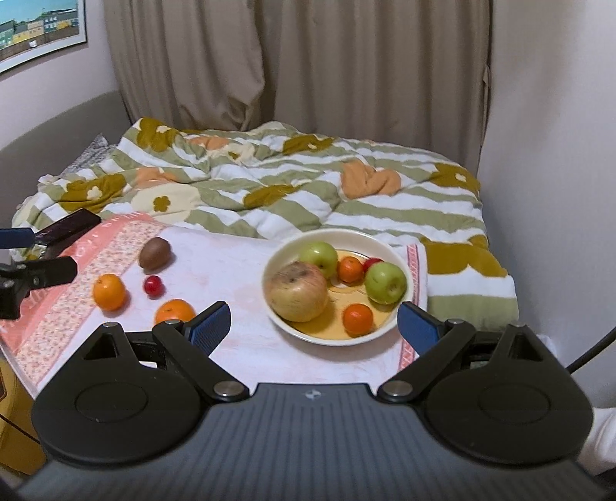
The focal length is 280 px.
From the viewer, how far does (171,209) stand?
89.0cm

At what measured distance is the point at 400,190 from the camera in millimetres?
942

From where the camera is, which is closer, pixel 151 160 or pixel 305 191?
pixel 305 191

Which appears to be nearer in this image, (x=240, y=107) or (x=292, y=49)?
(x=292, y=49)

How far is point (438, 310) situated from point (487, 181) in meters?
0.895

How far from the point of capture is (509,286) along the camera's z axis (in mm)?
477

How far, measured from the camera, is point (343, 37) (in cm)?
113.7

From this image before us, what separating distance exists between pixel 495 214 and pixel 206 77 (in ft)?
5.044

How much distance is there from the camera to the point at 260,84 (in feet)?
4.109

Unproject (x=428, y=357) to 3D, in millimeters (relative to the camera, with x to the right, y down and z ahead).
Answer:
(32, 33, 70)

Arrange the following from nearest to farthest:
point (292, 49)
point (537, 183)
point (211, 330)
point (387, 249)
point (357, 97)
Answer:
1. point (211, 330)
2. point (387, 249)
3. point (537, 183)
4. point (292, 49)
5. point (357, 97)

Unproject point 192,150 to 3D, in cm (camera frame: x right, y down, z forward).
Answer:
(-52.3, -37.9, 114.3)

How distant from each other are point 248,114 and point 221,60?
33.2cm

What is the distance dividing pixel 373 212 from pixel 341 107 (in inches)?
30.84

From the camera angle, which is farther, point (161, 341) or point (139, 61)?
point (139, 61)

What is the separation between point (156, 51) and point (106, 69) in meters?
0.424

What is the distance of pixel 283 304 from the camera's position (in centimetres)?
31.1

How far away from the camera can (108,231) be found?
506 mm

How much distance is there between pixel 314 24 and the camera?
112.4cm

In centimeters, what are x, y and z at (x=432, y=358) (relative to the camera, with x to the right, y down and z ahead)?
(3.3, 3.3, 6.9)

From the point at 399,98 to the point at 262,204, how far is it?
90.6cm

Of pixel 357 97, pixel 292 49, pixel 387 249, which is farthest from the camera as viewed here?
pixel 357 97

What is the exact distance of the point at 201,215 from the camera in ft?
2.799
